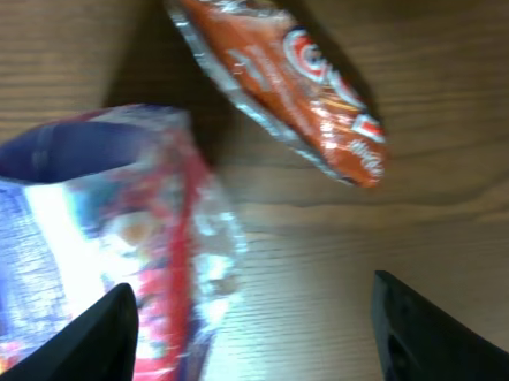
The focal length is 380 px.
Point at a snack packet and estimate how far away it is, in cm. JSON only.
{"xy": [260, 58], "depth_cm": 19.8}
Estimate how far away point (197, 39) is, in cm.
19.7
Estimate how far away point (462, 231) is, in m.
0.259
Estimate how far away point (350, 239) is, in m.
0.254
